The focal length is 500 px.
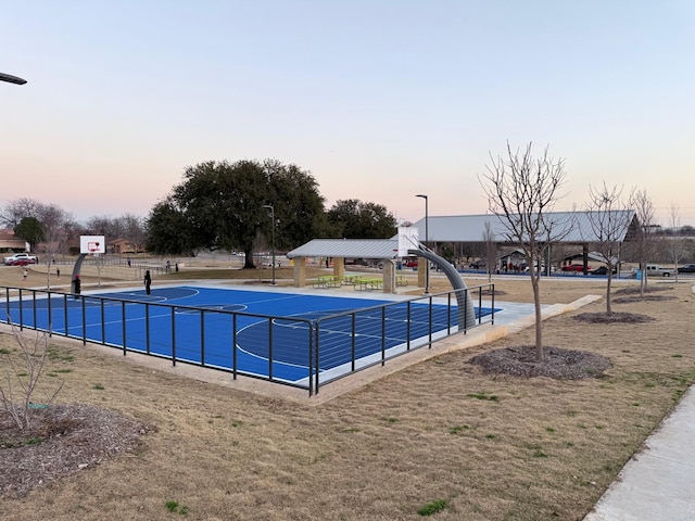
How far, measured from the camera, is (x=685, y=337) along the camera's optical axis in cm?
1181

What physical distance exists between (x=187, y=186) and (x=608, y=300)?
38873mm

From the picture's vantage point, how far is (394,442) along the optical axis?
18.2 feet

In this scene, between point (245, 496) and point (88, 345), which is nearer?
point (245, 496)

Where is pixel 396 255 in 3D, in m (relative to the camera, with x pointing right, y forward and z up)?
(2.83, 28.92, 0.28)

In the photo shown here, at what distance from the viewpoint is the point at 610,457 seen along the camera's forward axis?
5016 mm

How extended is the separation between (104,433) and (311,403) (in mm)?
3010

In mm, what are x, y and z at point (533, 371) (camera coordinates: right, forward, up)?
(3206, 8680, -1916)

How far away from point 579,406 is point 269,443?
416 centimetres

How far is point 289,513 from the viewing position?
12.7ft

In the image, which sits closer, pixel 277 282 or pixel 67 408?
pixel 67 408

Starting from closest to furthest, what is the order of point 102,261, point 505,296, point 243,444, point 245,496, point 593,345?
point 245,496
point 243,444
point 593,345
point 505,296
point 102,261

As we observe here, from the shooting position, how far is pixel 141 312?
857 inches

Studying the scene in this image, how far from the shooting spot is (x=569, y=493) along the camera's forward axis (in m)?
4.24

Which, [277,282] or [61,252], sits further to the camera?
[61,252]

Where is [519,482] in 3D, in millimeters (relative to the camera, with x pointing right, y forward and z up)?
(1511, 4426, -1949)

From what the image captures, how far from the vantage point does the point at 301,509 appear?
3928 millimetres

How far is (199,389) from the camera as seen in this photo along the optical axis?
838cm

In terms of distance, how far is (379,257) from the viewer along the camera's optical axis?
29.8m

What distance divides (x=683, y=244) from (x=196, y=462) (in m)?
73.2

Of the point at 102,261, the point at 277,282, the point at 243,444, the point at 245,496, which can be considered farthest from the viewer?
the point at 102,261

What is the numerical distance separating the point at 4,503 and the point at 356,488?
272cm

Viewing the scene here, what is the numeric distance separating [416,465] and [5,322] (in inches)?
584
